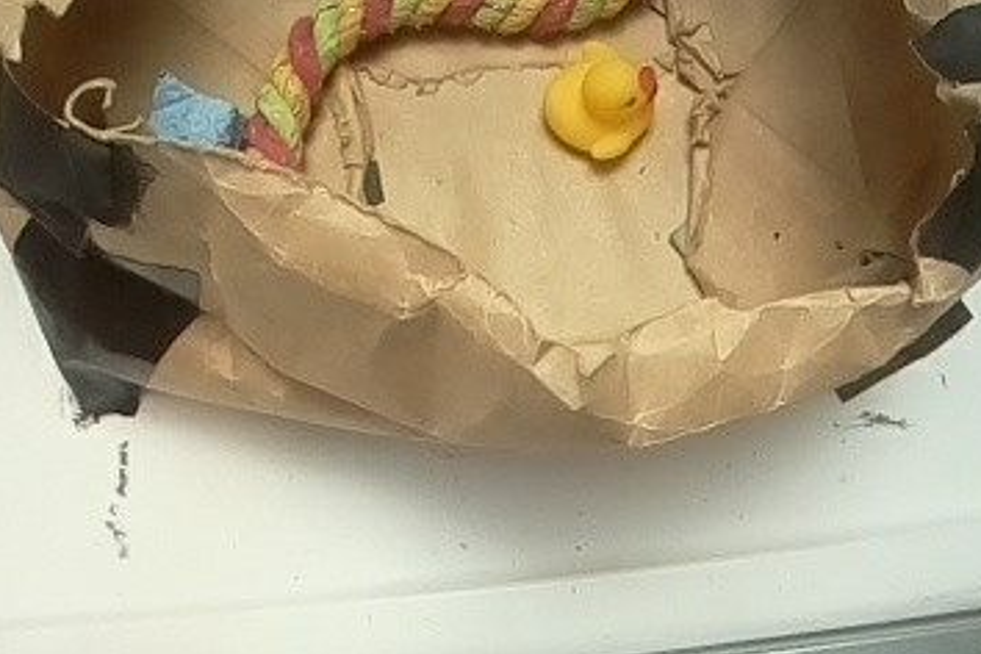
The yellow duck is approximately 0.03 m in width.
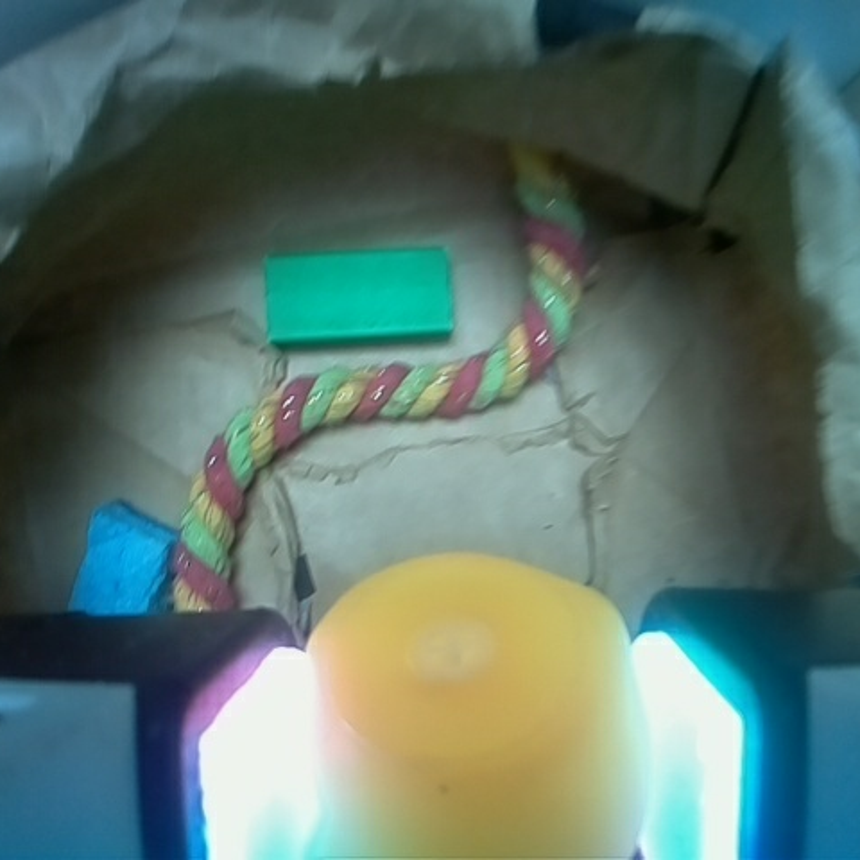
The green block is approximately 0.03 m in width.
